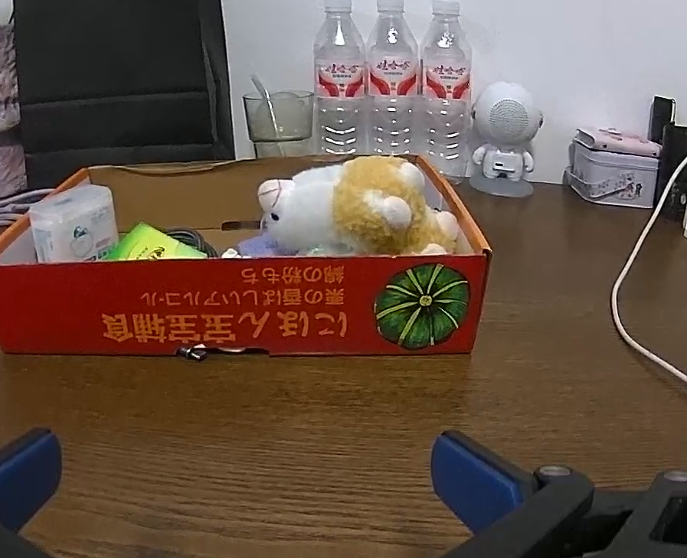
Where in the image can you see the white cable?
(625,334)

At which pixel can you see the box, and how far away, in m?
(231, 300), 0.332 m

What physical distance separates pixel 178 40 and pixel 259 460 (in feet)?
1.600

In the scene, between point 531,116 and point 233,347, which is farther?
point 531,116

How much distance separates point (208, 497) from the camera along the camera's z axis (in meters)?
0.250

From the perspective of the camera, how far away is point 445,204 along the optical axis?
1.447ft

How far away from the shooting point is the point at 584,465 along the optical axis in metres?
0.272

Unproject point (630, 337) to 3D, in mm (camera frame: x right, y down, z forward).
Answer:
(211, 40, 377)

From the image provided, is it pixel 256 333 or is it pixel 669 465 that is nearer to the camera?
pixel 669 465

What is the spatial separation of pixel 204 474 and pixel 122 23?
53.0 cm

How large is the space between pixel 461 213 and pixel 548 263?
0.508 ft

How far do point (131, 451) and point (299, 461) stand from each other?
0.089 m

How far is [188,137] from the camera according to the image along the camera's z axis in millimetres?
623

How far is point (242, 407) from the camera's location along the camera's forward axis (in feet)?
1.020

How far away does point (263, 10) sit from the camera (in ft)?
2.167

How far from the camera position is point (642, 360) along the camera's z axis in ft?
1.180

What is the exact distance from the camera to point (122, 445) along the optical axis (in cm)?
27.8

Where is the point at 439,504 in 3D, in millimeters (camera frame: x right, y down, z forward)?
(48, 105, 251)

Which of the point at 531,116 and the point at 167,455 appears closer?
the point at 167,455
